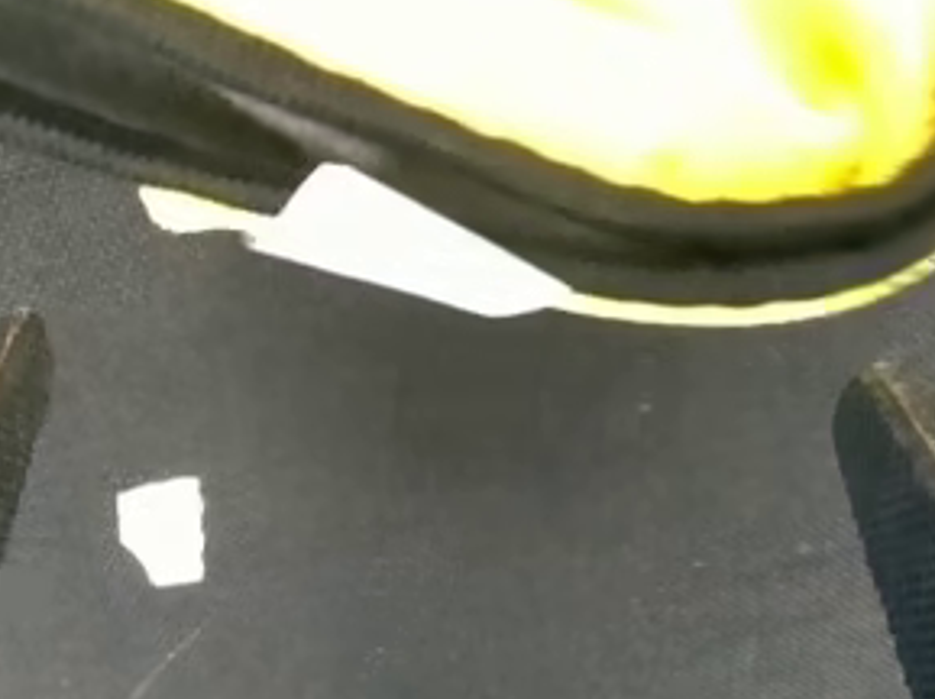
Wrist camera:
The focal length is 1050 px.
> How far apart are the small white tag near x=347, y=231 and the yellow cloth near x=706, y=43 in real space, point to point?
Roughly 7 centimeters.
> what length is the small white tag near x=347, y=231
Looks like 6 centimeters.
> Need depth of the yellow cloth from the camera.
About 18 centimeters from the camera.
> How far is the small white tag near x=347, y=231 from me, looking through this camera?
It's about 19 centimeters away.
